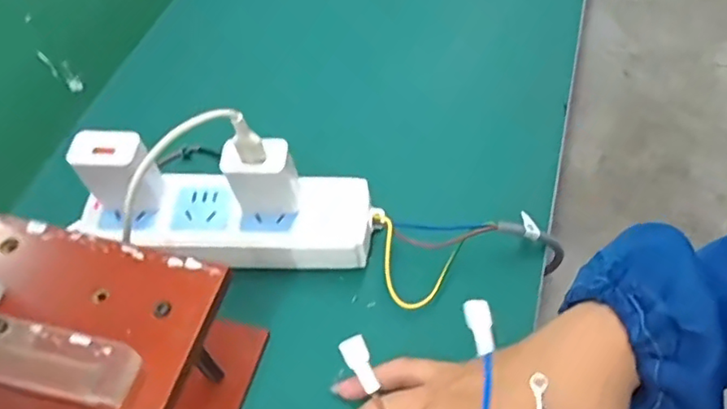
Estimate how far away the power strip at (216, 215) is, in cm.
37.2
